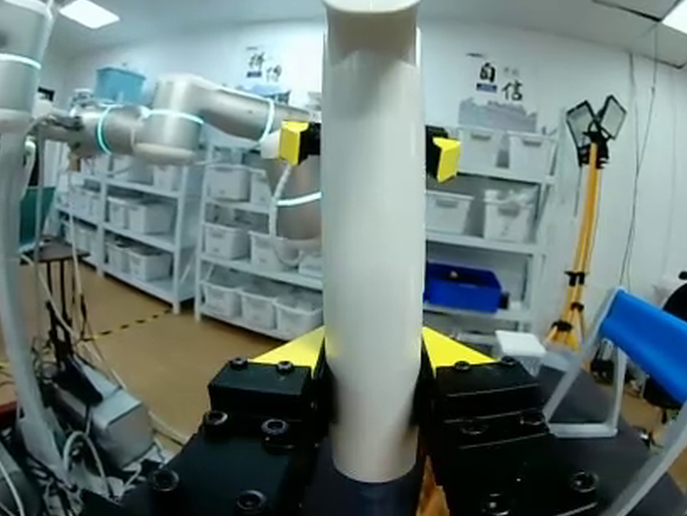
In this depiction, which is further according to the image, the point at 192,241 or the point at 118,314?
the point at 192,241

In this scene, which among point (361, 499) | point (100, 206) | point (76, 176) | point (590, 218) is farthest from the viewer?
point (76, 176)

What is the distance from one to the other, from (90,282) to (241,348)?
5.854 ft

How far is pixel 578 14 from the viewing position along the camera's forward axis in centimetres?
164.9

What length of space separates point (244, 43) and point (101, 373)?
2.968 m

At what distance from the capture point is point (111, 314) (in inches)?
90.26

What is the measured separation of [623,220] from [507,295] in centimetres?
119.7

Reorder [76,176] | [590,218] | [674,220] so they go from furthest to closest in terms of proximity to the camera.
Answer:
[76,176] > [674,220] > [590,218]

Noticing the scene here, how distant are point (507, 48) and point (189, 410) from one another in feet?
10.342

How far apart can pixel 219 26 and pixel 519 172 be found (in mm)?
3105

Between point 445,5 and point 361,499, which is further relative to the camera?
point 445,5

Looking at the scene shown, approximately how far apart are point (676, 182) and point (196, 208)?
13.152 ft

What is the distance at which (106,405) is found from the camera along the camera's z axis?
0.929 meters

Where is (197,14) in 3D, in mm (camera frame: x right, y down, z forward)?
(-1495, -2264, 2641)

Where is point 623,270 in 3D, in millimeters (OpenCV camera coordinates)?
(2123, 191, 2110)

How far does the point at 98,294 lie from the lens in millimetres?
2548

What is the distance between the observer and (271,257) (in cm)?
235.7

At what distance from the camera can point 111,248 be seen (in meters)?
2.914

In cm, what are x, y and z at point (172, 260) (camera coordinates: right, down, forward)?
(-159.6, 7.1, 306.1)

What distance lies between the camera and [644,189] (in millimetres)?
1986

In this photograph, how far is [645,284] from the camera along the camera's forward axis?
2060mm

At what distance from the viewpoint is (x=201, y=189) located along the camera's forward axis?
2.735 meters

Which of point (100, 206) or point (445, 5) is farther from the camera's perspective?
point (100, 206)
